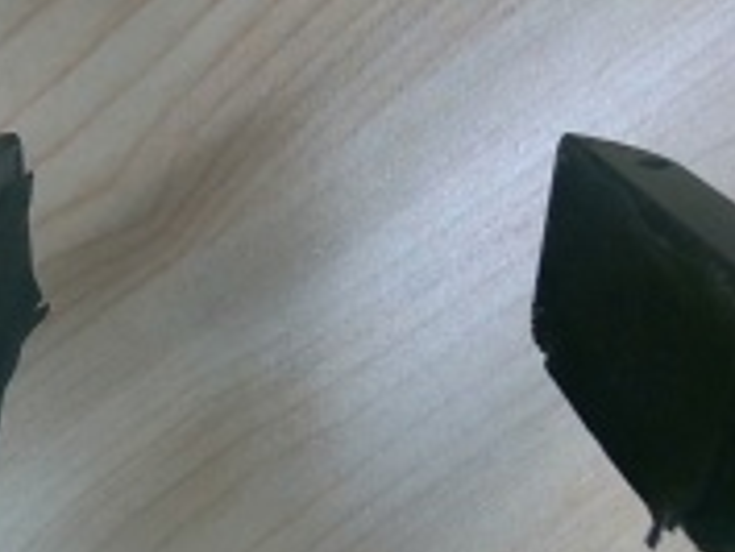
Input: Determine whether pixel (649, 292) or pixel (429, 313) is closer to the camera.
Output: pixel (649, 292)
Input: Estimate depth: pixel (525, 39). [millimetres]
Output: 166 millimeters
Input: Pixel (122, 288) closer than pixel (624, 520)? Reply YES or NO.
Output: YES
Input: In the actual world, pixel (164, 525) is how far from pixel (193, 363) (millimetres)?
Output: 30 millimeters
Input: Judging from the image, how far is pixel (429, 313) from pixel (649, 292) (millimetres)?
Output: 75 millimeters
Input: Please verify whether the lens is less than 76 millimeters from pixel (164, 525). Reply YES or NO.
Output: NO
